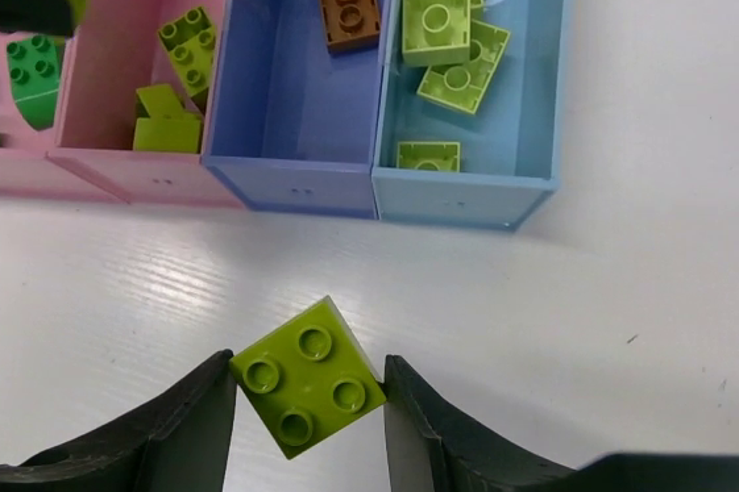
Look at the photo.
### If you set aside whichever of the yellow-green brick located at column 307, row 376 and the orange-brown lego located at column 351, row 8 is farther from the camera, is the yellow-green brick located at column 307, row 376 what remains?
Yes.

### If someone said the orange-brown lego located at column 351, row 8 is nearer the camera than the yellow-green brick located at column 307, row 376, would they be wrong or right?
Wrong.

